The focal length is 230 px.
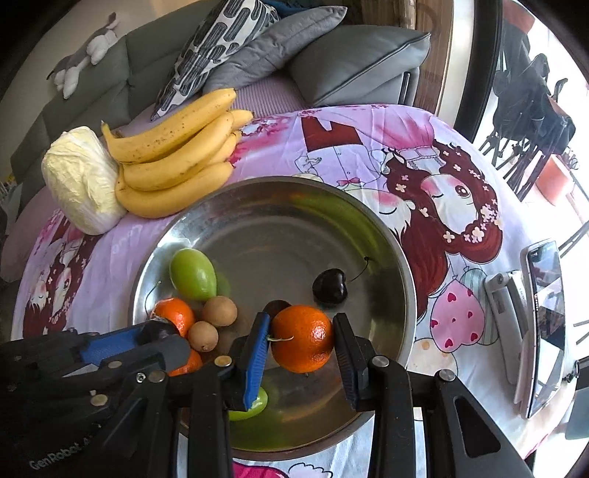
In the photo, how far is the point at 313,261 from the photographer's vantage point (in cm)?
19.9

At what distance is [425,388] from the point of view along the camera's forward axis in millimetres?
66

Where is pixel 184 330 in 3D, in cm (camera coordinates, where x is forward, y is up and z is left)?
(15.8, -5.6, 9.1)

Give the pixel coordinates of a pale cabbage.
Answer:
[81, 180]

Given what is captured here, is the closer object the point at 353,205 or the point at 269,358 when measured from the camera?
the point at 269,358

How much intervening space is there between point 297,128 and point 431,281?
0.958 feet

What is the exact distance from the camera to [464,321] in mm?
152

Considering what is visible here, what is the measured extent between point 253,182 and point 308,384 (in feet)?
0.608

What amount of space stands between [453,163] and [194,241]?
0.343 meters

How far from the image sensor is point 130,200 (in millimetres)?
229

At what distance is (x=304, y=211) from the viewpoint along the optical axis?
0.699ft

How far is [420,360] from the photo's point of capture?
143 mm

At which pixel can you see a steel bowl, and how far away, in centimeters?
(401,279), 14.9 centimeters

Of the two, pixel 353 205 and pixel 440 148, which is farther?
pixel 440 148

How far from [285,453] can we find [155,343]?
0.100m

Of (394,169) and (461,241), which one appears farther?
(394,169)

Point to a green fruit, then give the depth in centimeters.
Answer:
(192, 274), 17.0 centimeters

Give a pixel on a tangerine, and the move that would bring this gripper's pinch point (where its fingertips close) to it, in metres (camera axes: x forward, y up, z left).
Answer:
(303, 338), offset (-0.024, -0.002, -0.001)

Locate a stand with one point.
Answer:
(508, 325)

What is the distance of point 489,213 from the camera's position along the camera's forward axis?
0.641ft

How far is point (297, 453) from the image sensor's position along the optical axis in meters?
0.100

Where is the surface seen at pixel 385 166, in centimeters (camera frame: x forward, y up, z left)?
(25.0, 11.6, -10.8)
